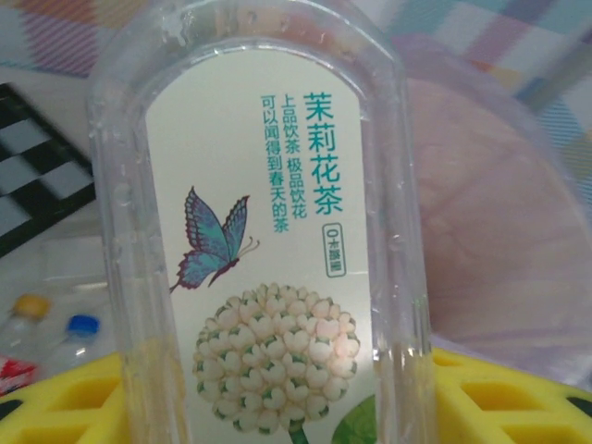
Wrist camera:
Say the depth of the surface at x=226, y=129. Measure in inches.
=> 2.2in
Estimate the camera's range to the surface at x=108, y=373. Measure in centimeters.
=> 6.6cm
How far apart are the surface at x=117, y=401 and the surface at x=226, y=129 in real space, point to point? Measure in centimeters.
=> 4.9cm
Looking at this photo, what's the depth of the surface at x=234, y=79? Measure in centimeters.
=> 5.7cm
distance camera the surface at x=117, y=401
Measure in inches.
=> 2.4in
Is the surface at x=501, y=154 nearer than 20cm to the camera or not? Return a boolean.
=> false
